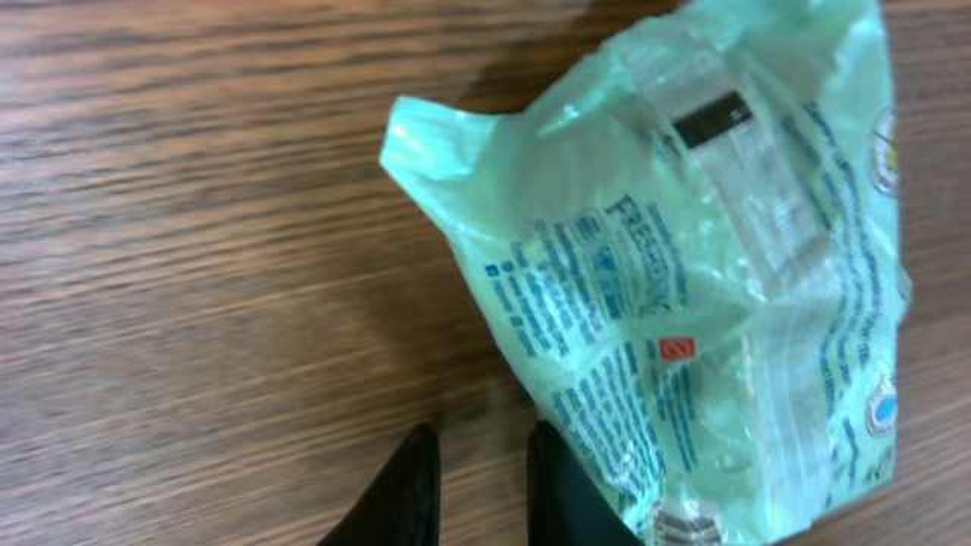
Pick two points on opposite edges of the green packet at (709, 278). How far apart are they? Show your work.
True size ~ 7.3 cm
Edges: (500, 348), (896, 217)
Size in the image = sqrt((896 - 500)**2 + (348 - 217)**2) = 417 px
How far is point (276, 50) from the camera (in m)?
0.07
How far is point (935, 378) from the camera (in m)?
0.15
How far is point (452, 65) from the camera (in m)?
0.08
